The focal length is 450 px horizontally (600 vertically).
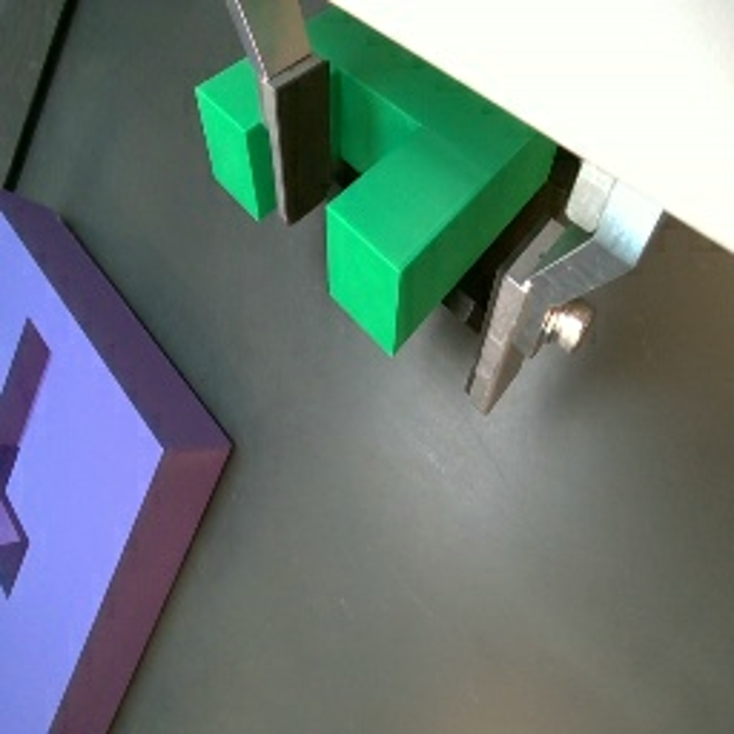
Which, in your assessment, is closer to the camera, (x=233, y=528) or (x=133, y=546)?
(x=133, y=546)

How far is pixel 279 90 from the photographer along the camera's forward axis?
14.1 centimetres

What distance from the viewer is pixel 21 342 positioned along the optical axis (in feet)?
0.905

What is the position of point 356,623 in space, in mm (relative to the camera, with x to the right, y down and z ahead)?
(-1, 96, 225)

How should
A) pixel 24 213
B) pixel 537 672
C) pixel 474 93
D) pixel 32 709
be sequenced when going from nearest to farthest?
pixel 474 93 < pixel 537 672 < pixel 32 709 < pixel 24 213

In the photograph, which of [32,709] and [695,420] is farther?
[32,709]

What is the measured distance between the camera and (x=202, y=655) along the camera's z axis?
0.267 meters

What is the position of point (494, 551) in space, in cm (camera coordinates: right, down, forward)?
(6.0, 6.1, 19.9)

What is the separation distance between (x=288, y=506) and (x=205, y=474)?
5.0cm

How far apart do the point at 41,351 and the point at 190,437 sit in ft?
0.430

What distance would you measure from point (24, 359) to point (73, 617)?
12.8 cm

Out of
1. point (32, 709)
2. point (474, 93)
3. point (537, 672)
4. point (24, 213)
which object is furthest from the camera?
point (24, 213)

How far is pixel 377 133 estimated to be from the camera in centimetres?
17.2

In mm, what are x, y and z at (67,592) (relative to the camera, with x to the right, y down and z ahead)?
(-158, 90, 241)

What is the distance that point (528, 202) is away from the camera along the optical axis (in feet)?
0.644

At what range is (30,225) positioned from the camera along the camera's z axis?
30.4 centimetres

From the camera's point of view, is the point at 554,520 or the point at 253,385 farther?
the point at 253,385

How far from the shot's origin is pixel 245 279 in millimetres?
269

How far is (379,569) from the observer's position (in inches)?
8.73

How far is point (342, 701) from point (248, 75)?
0.219 meters

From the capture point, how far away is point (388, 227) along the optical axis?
133mm

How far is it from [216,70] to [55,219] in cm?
15.7

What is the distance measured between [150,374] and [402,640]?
0.177m
